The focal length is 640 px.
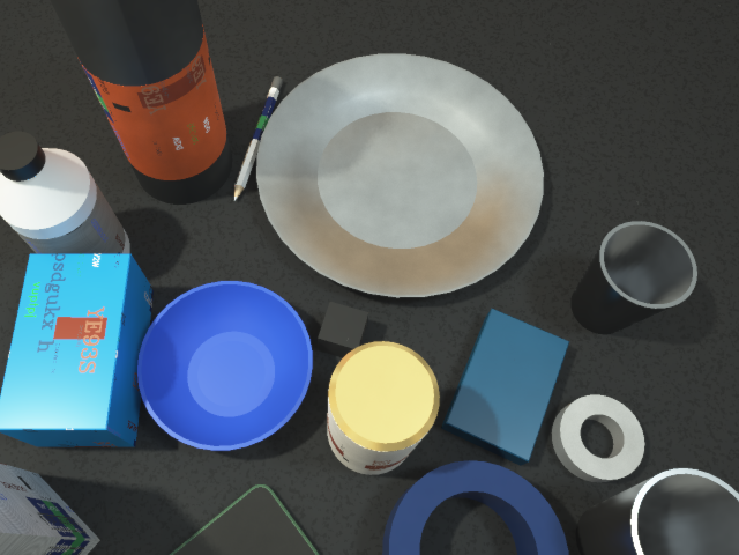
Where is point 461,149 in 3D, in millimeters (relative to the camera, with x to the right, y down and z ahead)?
(84, -117, 592)

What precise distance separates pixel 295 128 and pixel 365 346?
0.872ft

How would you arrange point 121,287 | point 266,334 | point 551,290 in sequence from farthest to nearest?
point 551,290 → point 266,334 → point 121,287

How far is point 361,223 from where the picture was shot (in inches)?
21.81

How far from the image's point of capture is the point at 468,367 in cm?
49.0

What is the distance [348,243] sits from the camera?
542 millimetres

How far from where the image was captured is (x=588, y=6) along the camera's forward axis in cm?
67.9

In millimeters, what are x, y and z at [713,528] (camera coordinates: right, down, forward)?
(207, 152, 400)

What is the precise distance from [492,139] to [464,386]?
236mm

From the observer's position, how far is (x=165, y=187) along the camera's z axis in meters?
0.53

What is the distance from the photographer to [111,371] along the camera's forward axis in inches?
16.54

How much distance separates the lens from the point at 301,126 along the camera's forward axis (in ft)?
1.90

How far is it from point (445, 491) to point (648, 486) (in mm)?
123

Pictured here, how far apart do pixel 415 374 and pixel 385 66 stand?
13.42 inches

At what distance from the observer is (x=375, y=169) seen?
1.894ft

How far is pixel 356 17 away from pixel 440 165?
0.20m

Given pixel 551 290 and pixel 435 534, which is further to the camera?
pixel 551 290

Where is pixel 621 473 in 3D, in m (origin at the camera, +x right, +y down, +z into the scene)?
(0.180, 0.140, 0.469)

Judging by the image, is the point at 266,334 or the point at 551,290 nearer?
the point at 266,334

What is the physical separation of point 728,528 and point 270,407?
0.991ft

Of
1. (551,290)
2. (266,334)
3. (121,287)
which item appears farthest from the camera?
(551,290)

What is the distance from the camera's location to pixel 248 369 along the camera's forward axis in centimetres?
49.5
